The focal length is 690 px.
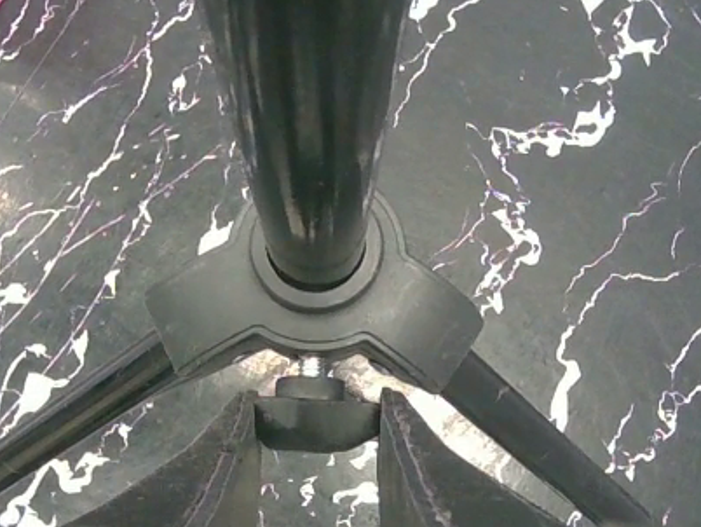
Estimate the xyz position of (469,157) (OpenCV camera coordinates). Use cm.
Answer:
(5.9, -5.1, 34.5)

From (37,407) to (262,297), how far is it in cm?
22.0

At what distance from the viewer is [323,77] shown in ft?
0.23

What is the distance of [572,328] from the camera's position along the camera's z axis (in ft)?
1.06

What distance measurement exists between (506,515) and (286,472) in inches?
9.36

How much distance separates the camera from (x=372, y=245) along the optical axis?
0.14 m

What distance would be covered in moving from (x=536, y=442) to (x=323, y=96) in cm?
12.2

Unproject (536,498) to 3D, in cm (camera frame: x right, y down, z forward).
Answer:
(8.4, 10.6, 30.5)

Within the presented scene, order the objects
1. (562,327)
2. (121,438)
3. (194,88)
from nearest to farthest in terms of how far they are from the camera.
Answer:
(121,438), (562,327), (194,88)

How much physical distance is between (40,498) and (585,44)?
345mm

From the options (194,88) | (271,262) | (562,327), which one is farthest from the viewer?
(194,88)

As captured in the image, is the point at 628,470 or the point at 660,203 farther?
the point at 660,203

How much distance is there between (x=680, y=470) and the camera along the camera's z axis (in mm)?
310

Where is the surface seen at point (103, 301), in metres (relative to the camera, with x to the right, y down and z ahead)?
(-0.117, 0.018, 0.320)

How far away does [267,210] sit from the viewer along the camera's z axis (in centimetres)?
10.3

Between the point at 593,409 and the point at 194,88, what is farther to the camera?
the point at 194,88

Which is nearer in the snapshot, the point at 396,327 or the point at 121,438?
the point at 396,327

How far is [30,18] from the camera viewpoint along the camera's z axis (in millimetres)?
355

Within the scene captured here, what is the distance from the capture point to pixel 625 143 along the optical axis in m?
0.35

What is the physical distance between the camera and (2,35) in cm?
35.2

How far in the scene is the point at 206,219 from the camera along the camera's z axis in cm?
33.2

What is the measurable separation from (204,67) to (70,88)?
6.8cm

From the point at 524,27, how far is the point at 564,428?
203 millimetres
